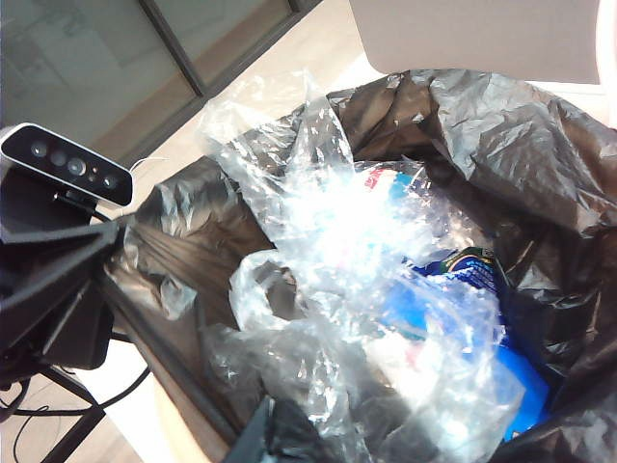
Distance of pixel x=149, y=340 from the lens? 14.9 cm.
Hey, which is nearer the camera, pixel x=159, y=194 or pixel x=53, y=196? Pixel x=159, y=194.
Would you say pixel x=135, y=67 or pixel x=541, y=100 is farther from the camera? Pixel x=135, y=67.
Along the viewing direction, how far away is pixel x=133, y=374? 56.3 cm.
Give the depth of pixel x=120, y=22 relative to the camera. 252.6 cm.
